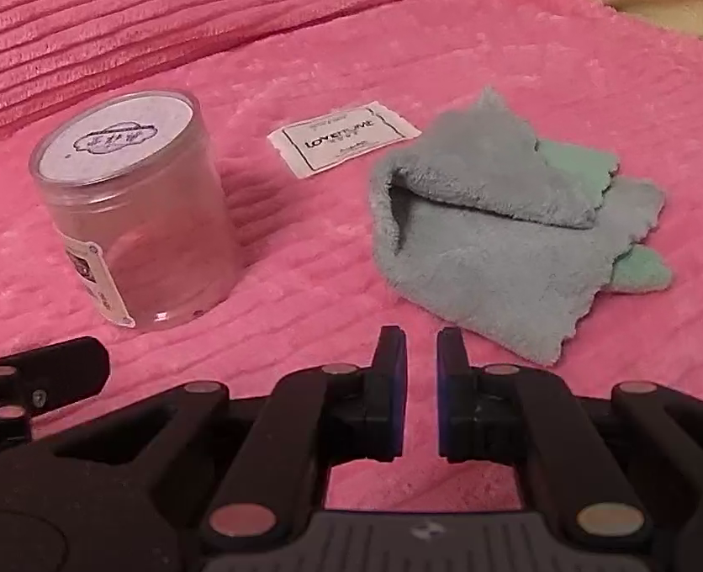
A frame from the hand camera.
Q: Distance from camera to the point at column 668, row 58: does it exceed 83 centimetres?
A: Nope
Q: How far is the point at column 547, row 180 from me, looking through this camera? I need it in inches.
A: Approximately 11.0 inches
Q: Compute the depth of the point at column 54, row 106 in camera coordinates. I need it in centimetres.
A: Approximately 54.9 centimetres
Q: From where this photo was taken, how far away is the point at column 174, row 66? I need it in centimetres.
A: Approximately 58.2 centimetres
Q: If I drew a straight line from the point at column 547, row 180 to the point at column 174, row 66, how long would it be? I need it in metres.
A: Approximately 0.436 metres
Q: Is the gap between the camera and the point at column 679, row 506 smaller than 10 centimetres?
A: Yep
